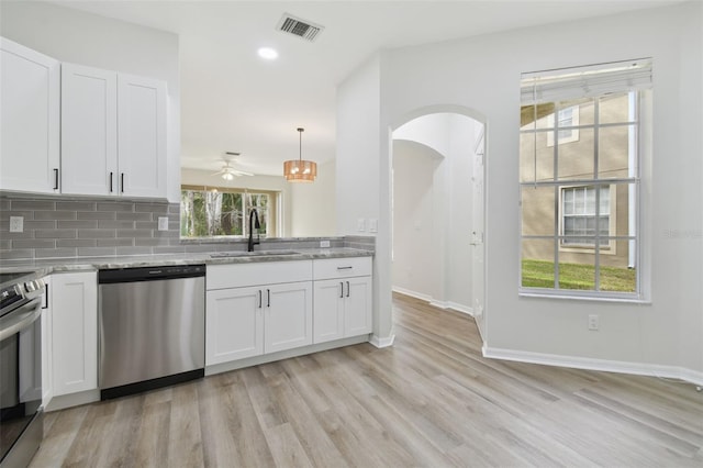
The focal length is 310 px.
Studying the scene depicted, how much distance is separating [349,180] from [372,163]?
0.48 metres

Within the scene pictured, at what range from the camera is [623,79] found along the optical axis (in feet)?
8.21

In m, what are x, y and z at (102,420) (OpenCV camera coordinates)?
(-1.49, 1.12, 1.85)

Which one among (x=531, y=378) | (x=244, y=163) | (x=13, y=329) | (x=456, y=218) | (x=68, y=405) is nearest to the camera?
(x=13, y=329)

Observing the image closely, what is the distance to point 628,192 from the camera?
2564 mm

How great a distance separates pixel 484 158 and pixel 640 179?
1.20 meters

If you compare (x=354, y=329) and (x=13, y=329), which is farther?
(x=354, y=329)

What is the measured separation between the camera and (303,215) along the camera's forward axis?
352 inches

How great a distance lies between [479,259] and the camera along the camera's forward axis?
11.7ft

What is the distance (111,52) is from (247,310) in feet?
7.69

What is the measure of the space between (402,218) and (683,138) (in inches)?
137

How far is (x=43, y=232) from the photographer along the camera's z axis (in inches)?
90.0

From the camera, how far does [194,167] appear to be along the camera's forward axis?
821 centimetres

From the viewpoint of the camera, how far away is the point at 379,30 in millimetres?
2713

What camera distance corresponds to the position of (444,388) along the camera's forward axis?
7.27 feet

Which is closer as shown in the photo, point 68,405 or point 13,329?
point 13,329

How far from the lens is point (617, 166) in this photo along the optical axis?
102 inches

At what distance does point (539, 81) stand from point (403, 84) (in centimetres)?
119

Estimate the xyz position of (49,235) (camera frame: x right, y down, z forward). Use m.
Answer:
(-2.25, 0.01, 2.30)

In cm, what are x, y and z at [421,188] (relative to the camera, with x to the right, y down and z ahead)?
(111, -73, 493)

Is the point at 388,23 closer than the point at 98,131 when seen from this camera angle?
No

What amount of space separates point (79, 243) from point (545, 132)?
13.0ft

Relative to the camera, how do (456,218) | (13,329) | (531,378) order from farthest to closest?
(456,218) > (531,378) > (13,329)
